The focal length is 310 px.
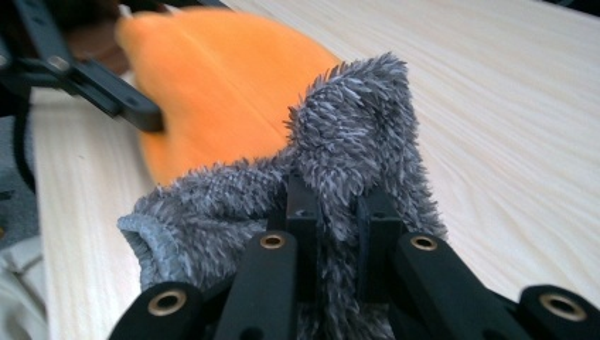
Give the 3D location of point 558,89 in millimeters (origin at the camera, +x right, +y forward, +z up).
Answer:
(237, 280, 73)

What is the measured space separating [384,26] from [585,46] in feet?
0.70

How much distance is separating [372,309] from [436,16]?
421 millimetres

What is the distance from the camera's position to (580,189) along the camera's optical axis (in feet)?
0.67

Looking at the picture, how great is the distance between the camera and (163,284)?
0.06m

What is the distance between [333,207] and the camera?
84 mm

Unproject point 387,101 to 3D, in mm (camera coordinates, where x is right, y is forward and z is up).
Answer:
(26, 91, 20)

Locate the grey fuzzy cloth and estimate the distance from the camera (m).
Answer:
(354, 133), 0.089 m

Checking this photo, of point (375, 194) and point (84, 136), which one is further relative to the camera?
point (84, 136)

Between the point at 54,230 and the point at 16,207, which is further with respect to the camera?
the point at 16,207

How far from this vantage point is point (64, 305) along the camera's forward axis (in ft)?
0.54

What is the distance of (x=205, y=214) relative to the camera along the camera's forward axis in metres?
0.09

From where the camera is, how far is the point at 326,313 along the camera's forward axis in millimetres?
80

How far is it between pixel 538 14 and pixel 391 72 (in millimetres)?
437

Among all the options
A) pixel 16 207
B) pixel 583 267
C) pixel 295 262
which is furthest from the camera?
pixel 16 207

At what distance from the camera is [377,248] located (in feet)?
0.24

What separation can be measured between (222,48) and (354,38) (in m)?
0.24

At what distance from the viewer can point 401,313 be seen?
65mm
